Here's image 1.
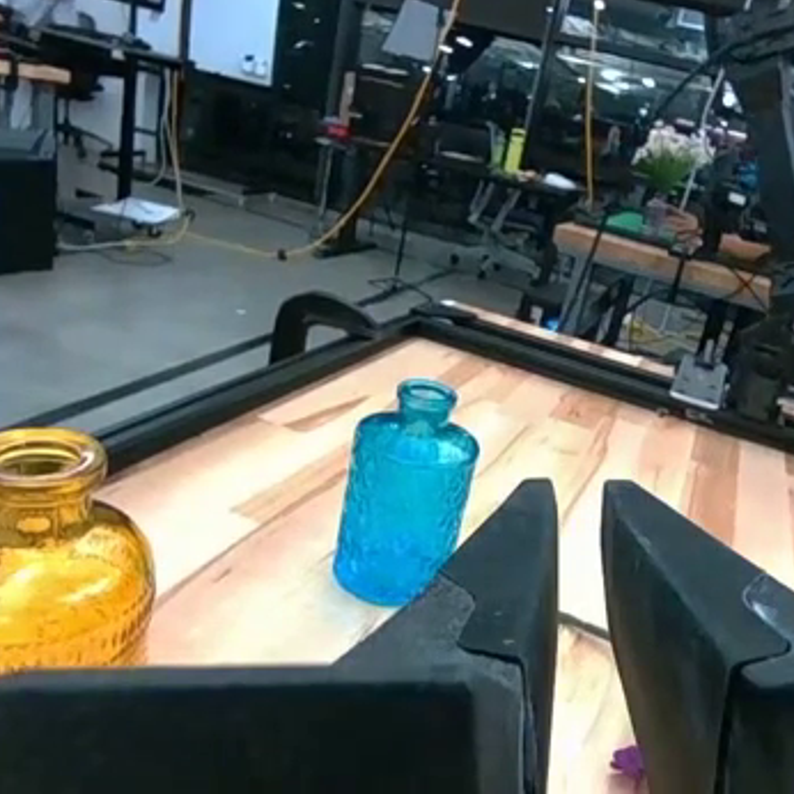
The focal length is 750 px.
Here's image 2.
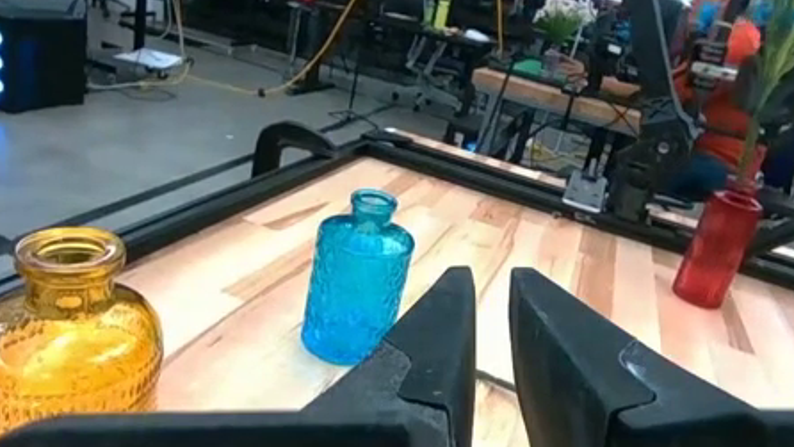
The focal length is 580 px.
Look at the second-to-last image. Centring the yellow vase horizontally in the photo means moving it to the right.
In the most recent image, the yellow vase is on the left.
